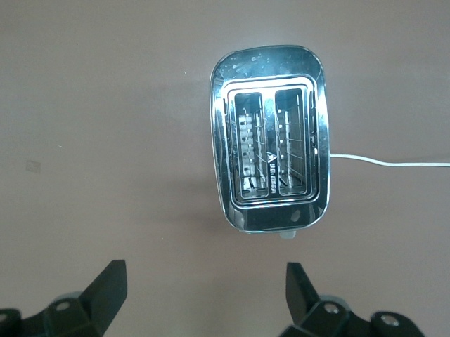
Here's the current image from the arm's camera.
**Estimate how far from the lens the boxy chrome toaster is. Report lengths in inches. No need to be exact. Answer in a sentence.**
Along the camera's viewing axis, the boxy chrome toaster is 14 inches out.

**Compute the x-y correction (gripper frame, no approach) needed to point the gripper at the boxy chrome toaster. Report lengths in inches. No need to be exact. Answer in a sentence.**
In the plane normal to the approach direction, the tool must move to align with the boxy chrome toaster by 3 inches right and 4 inches up.

